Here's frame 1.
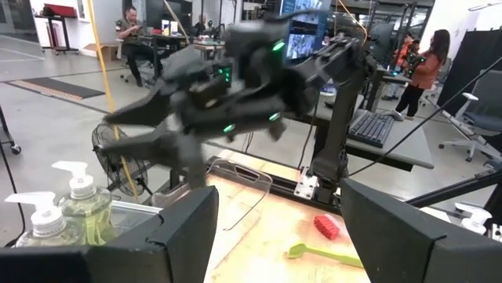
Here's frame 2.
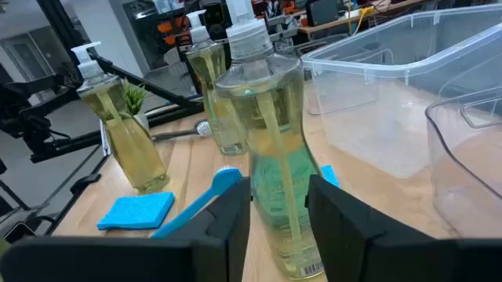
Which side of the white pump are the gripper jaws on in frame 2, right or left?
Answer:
right
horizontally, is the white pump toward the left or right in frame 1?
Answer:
left
